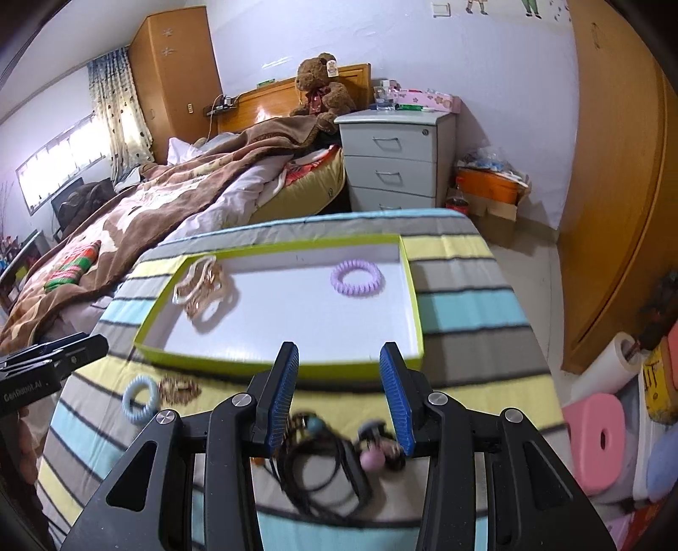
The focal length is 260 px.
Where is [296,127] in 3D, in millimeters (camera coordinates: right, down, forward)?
(-186, -716, 1022)

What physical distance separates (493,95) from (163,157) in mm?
2613

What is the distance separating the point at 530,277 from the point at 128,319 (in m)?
1.28

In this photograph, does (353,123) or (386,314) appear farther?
(353,123)

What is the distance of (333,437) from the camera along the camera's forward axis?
15.0 cm

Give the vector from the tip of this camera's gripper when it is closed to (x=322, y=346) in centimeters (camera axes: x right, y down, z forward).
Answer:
(-1.4, 1.6, 9.3)

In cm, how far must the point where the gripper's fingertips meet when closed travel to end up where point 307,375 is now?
7.3

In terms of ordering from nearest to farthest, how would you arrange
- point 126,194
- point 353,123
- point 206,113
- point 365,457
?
point 365,457 < point 353,123 < point 126,194 < point 206,113

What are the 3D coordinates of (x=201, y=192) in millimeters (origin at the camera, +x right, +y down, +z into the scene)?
(-503, -345, 834)

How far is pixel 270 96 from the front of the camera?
1394mm

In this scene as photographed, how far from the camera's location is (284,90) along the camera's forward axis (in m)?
1.32

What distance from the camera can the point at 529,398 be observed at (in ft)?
0.49

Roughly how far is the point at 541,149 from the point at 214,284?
1383 mm

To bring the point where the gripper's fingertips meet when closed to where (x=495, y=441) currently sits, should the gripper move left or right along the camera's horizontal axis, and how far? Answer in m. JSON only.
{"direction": "right", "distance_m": 0.049}

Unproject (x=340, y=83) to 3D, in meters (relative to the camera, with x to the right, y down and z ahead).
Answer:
(0.018, -1.029, 1.041)

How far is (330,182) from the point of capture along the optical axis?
1.00 meters

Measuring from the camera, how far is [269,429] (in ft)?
0.22

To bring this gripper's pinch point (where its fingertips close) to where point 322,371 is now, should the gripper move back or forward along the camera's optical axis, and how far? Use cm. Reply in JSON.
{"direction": "forward", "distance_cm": 5.4}

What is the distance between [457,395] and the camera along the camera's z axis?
0.17 metres

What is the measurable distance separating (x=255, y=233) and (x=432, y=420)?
14.78 inches

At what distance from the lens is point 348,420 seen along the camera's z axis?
6.73 inches

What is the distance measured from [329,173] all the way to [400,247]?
0.83 meters

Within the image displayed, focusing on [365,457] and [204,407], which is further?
[204,407]

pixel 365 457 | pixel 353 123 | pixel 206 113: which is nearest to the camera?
pixel 365 457

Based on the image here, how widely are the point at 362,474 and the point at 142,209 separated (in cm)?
110.0

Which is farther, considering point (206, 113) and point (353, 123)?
point (206, 113)

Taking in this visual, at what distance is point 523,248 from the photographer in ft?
3.35
